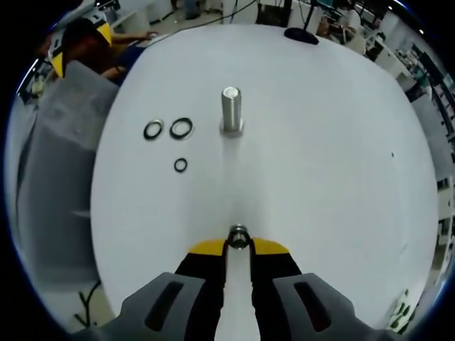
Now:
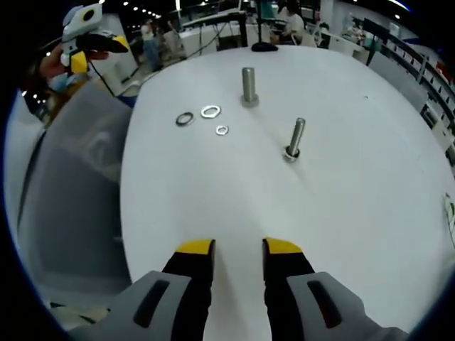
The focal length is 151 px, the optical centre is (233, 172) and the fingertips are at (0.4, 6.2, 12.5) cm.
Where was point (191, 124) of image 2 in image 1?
[156, 140]
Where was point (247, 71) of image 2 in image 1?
[229, 98]
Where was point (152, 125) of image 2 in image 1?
[124, 124]
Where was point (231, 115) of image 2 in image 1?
[202, 141]
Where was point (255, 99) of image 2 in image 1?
[237, 130]
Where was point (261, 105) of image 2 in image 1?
[246, 136]
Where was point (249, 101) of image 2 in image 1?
[229, 130]
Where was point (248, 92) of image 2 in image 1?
[230, 121]
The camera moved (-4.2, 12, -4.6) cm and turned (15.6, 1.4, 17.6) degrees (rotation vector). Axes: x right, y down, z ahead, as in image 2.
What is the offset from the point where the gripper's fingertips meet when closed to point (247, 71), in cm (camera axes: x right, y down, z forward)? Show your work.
In image 1: (229, 98)
Lens distortion: too large to triangulate
Depth ≈ 18.2 cm
Right of the camera ≈ 2.0 cm
Down from the camera ≈ -14.6 cm
From the fingertips = (right, down, depth) - fingertips = (2.0, -14.6, 18.2) - (0.4, 6.2, 12.5) = (1.6, -20.8, 5.7) cm
Would closing now pinch that exact spot? no
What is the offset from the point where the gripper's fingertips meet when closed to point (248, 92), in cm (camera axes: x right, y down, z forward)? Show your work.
In image 1: (230, 121)
Lens distortion: too large to triangulate
Depth ≈ 21.4 cm
Right of the camera ≈ 2.4 cm
Down from the camera ≈ -12.6 cm
From the fingertips = (right, down, depth) - fingertips = (2.4, -12.6, 21.4) - (0.4, 6.2, 12.5) = (2.0, -18.8, 8.9) cm
Would closing now pinch that exact spot? no
